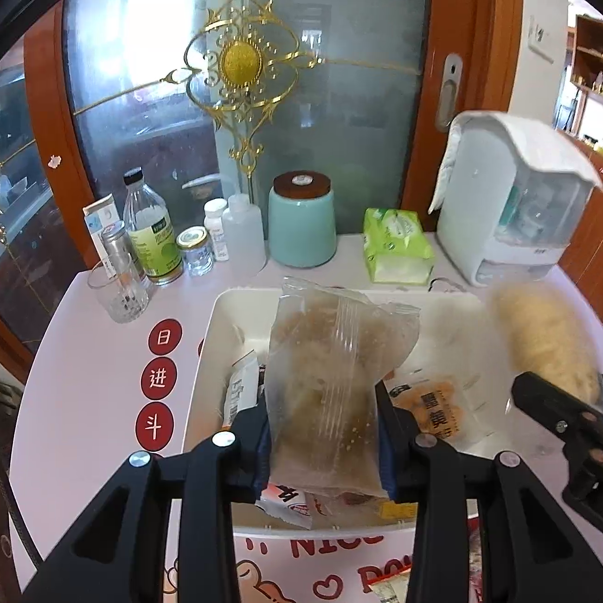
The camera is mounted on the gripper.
From the camera's view, which side of the teal canister should you push, left or right, to slide it away from the orange packet located at (436, 408)?
(A) left
(B) right
-> B
In Hebrew reading order, which of the orange packet located at (436, 408) or the teal canister would be read first?
(A) the teal canister
(B) the orange packet
-> B
Sorting items by how far they are from the camera, farthest first, does the teal canister come after the orange packet located at (436, 408)?
(A) no
(B) yes
-> A
If the photo is rotated 90 degrees clockwise, which ends up farther right: the orange packet located at (436, 408) or the green tissue pack?
(A) the orange packet
(B) the green tissue pack
-> B
With x increasing rightward, is the step dx from the green tissue pack to the image centre positive?
(A) yes
(B) no
-> B
